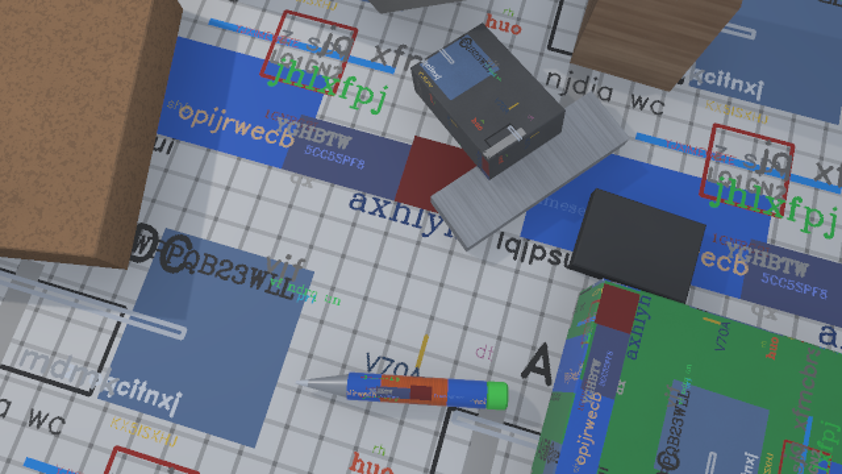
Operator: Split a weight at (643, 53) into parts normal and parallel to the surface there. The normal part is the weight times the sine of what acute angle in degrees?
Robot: 0 deg
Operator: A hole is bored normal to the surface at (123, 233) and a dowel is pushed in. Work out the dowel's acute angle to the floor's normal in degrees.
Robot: 90 deg
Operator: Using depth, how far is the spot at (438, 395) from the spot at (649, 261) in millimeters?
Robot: 126mm
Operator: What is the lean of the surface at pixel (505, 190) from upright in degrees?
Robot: 90 deg
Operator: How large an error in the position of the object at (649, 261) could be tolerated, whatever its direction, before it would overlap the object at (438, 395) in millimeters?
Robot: 68mm
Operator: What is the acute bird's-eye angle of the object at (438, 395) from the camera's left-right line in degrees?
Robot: 4 deg
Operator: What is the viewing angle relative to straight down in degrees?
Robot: 13 deg
